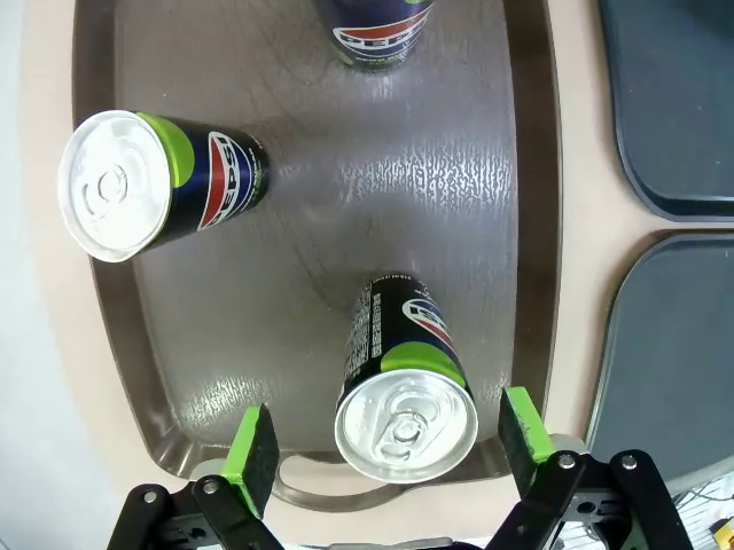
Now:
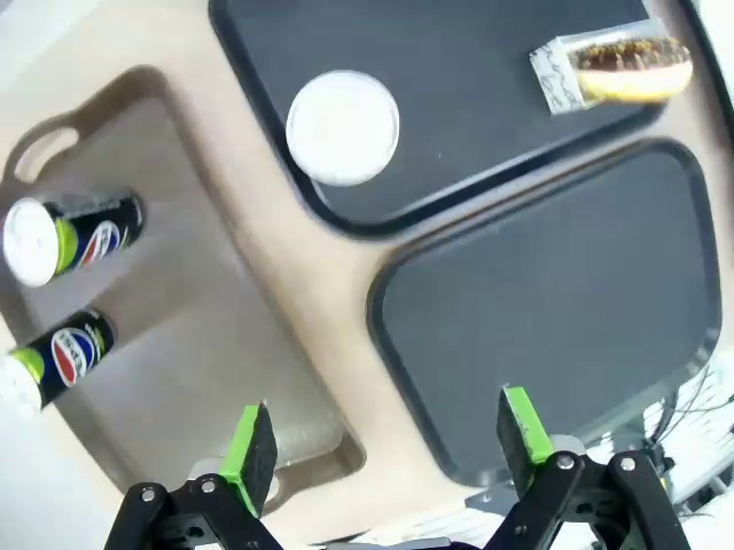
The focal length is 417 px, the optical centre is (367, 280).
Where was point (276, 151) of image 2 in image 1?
[602, 70]
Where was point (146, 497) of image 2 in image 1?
on the gripper
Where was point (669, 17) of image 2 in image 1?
out of view
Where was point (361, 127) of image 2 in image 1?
out of view
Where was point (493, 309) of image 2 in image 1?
[693, 331]
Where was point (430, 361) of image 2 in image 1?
[628, 365]
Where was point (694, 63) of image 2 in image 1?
out of view
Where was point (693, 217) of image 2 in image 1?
out of view
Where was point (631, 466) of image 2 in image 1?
on the gripper
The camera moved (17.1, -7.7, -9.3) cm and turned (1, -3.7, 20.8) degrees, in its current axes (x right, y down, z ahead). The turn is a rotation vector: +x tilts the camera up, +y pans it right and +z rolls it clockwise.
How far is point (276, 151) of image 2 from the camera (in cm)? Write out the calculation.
In image 1: (602, 70)
Lens distortion: too large to triangulate
Estimated depth ≈ 29.4 cm
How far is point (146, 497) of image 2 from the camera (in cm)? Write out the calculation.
In image 1: it moves with the camera, so can't triangulate
Estimated depth ≈ 9.5 cm
